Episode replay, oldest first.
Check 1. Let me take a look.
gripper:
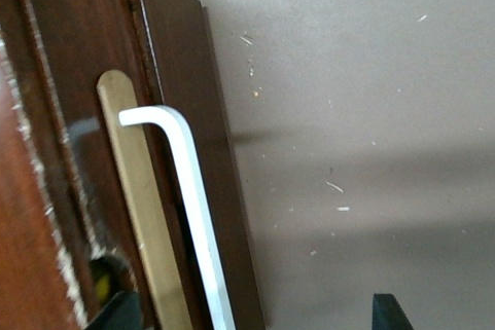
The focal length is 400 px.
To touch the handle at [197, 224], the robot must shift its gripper 25 millimetres to the left, 29 millimetres up and 40 millimetres forward.
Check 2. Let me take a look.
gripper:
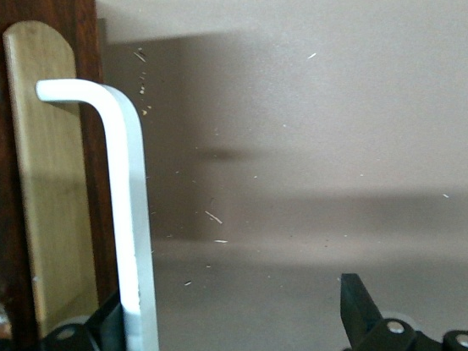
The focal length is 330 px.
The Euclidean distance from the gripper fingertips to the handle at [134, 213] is 76 millimetres.
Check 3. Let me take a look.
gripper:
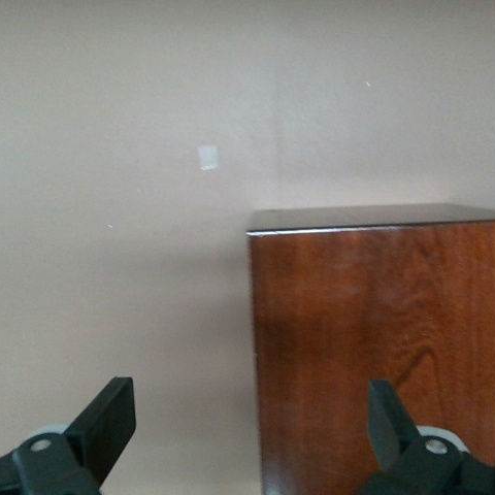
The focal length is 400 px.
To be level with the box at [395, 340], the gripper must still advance 192 millimetres.
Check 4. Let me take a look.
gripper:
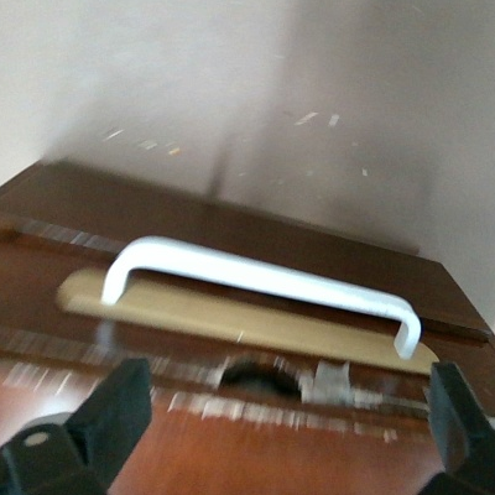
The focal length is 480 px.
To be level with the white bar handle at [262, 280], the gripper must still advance 71 millimetres.
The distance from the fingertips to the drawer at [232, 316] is 81 millimetres.
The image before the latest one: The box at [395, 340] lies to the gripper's right.
